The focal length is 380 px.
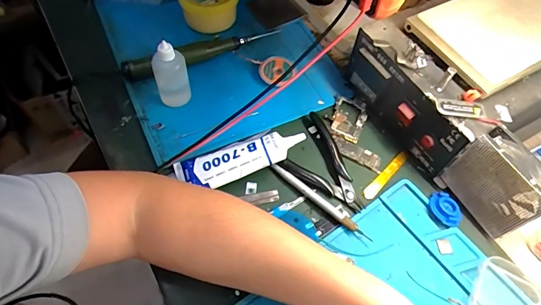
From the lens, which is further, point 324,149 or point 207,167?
point 324,149

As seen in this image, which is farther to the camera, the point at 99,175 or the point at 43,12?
the point at 43,12

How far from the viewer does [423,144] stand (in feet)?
1.25

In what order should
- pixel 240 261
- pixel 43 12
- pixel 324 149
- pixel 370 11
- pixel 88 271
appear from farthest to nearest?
pixel 88 271, pixel 43 12, pixel 324 149, pixel 370 11, pixel 240 261

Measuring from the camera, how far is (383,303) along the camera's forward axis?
27.1cm

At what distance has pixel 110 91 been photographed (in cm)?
43.6

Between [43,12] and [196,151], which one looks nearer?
[196,151]

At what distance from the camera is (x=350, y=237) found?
0.37 meters

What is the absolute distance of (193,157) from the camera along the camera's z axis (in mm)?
397

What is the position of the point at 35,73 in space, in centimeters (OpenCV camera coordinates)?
(-60.2, -20.2, 96.0)

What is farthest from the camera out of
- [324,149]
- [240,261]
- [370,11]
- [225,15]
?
[225,15]

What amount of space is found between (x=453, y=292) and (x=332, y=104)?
9.23 inches

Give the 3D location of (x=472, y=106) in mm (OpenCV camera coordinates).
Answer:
(187, -43, 348)

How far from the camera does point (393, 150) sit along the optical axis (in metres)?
0.42

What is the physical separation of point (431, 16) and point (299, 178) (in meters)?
0.21

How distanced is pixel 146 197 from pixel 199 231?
5.0 centimetres

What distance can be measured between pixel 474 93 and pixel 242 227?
9.61 inches

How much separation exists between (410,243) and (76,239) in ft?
0.97

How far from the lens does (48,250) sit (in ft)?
0.82

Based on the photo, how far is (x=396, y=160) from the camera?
41.7 cm

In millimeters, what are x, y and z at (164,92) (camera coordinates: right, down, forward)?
(-120, -68, 425)

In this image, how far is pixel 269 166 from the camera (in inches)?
15.12

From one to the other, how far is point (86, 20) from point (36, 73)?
1.826ft
